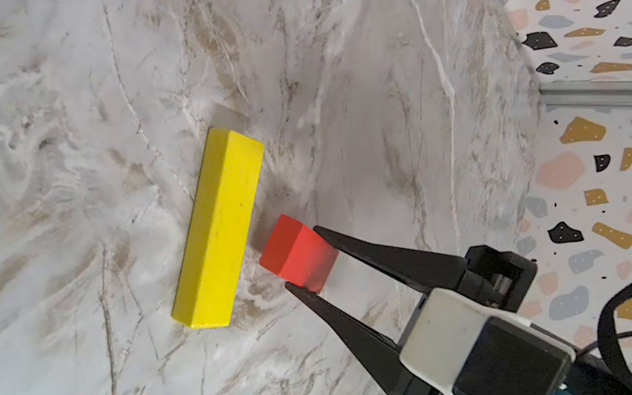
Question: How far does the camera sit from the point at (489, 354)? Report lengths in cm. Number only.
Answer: 19.4

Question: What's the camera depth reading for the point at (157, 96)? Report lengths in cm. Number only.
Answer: 20.5

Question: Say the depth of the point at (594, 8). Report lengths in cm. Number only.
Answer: 66.4

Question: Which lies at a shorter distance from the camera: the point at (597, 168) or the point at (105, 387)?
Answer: point at (105, 387)

